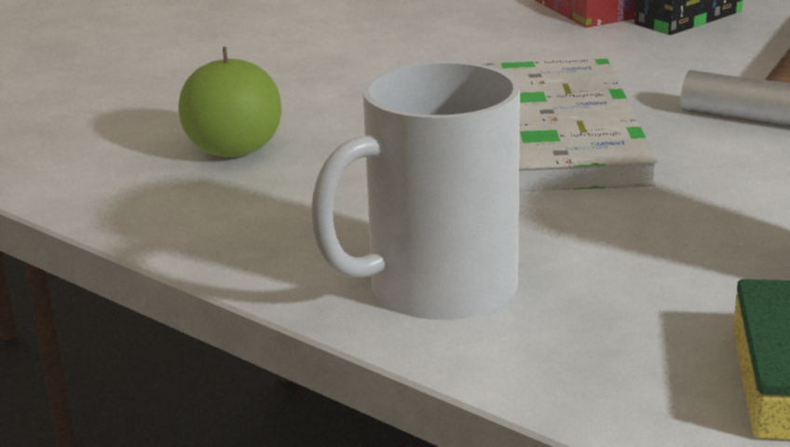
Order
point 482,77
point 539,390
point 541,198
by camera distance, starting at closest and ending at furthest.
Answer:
1. point 539,390
2. point 482,77
3. point 541,198

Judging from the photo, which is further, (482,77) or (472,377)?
(482,77)

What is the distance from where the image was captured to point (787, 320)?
0.586 meters

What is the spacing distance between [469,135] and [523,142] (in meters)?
0.198

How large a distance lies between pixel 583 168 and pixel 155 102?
31.6 cm

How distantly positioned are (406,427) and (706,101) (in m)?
0.355

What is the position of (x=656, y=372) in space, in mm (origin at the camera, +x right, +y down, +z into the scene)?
(118, 67, 604)

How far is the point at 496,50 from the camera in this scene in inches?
39.26

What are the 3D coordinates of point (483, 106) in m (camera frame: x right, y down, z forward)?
(0.044, -0.058, 0.670)

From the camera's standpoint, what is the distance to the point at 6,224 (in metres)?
0.778

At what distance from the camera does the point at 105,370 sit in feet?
7.567

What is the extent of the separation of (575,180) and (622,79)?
0.599ft

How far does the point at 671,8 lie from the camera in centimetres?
100.6

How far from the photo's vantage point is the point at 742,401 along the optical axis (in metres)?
0.581

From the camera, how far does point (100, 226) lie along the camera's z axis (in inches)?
29.73

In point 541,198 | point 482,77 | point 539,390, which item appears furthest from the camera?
point 541,198

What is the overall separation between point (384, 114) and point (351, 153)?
0.077ft

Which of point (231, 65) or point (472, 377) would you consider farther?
point (231, 65)

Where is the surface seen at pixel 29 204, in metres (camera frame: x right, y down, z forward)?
(-0.213, -0.011, 0.785)

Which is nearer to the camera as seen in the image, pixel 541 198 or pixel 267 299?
pixel 267 299

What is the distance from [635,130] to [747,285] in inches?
8.53

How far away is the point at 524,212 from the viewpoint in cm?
75.3

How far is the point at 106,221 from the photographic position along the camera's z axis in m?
0.761
